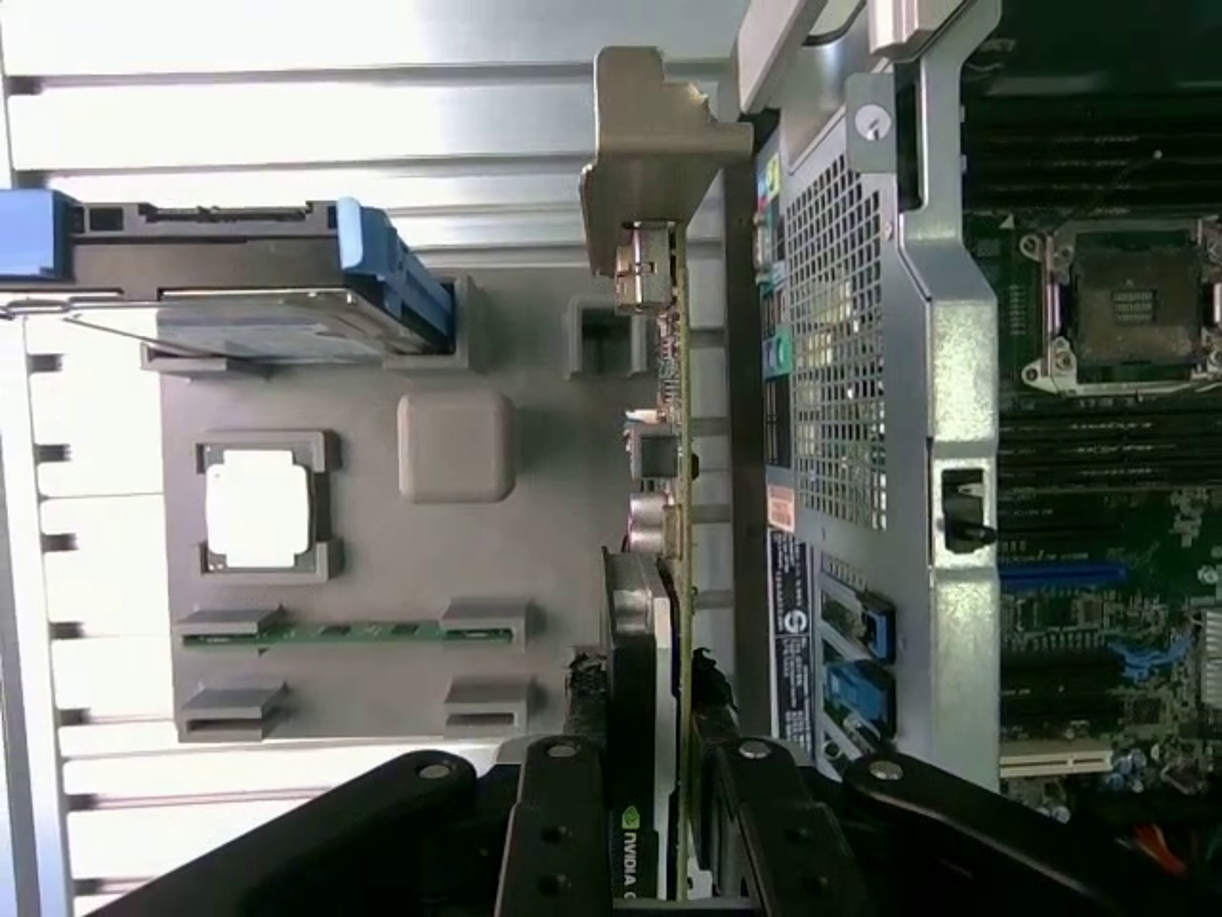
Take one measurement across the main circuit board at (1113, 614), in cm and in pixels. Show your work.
True span ≈ 22.1 cm
Edge pixels: (1093, 299), (1125, 792)
Span in pixels = √((1125 − 1093)² + (792 − 299)²) = 494 px
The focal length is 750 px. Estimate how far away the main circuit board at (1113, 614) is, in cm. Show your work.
Distance from the camera = focal length × true span ÷ span in pixels = 750 × 22.1 ÷ 494 = 33.6 cm
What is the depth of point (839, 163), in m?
0.226
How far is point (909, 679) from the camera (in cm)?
19.0
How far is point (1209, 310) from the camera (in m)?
0.325
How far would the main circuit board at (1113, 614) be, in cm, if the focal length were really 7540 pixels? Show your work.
Distance from the camera = focal length × true span ÷ span in pixels = 7540 × 22.1 ÷ 494 = 337.3 cm
